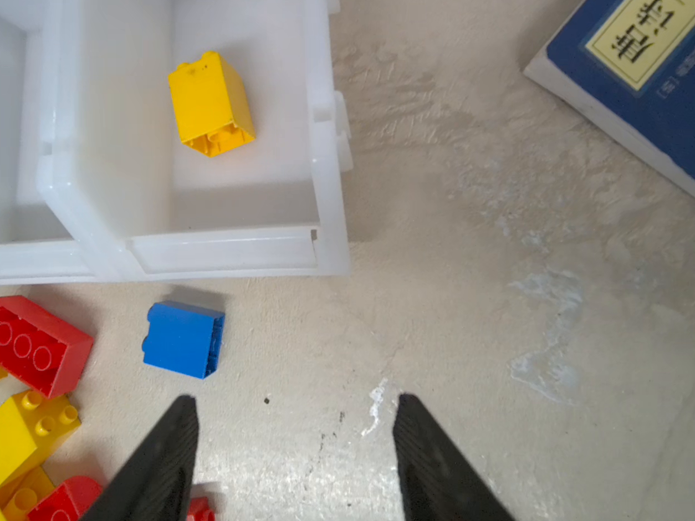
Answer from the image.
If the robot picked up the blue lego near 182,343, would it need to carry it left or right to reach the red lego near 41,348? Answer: left
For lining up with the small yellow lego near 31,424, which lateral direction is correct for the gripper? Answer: left
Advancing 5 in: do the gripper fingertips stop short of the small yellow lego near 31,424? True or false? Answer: false
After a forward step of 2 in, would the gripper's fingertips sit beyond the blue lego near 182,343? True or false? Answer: false
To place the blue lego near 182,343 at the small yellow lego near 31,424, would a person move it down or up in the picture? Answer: down
